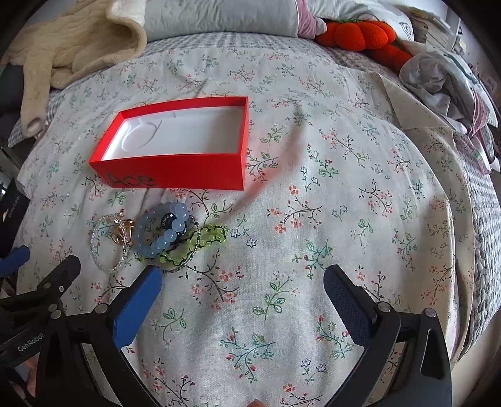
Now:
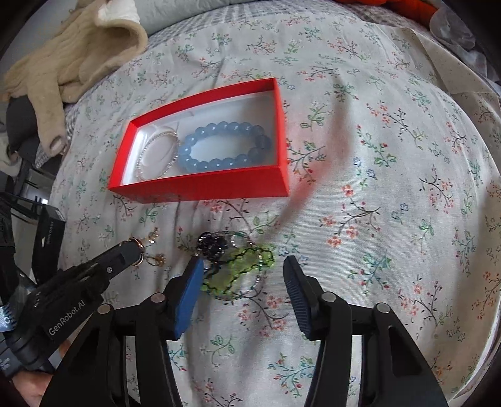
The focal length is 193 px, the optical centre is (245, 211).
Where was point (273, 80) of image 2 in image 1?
[246, 98]
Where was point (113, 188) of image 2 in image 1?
[93, 162]
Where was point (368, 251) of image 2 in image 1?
[310, 240]
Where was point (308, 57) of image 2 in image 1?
[279, 89]
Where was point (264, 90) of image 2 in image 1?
[237, 105]
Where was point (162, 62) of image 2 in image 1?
[153, 70]
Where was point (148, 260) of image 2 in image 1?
[109, 237]
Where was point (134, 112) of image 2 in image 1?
[119, 109]
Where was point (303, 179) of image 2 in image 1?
[257, 179]
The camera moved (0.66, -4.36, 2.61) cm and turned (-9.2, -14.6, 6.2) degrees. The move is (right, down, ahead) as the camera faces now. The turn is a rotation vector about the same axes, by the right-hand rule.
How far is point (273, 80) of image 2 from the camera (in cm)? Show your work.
In image 1: (246, 98)
Lens distortion: too large to triangulate
Depth ≈ 13.6 cm
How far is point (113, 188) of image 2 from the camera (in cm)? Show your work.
In image 1: (93, 162)
Lens distortion: too large to triangulate
Depth ≈ 17.0 cm
